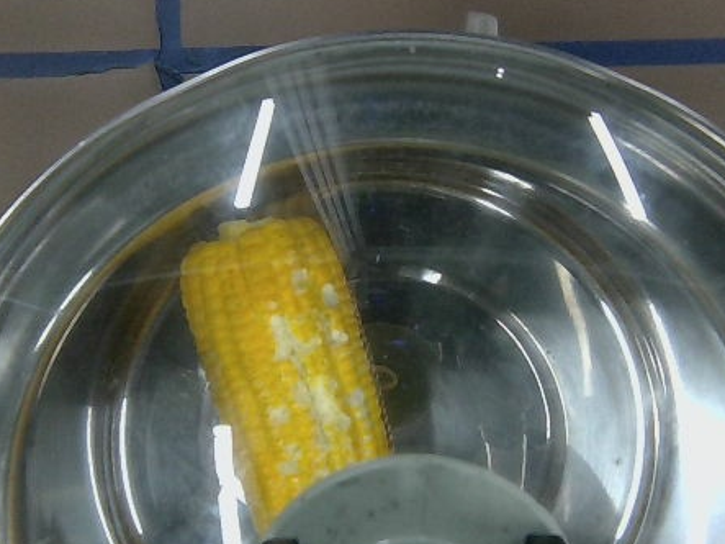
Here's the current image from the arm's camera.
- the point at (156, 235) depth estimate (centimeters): 20.3
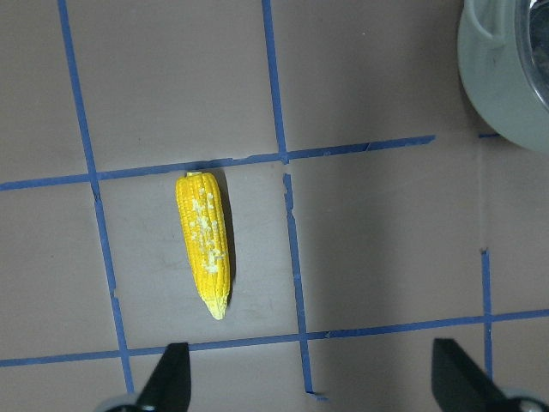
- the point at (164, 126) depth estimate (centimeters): 48.2
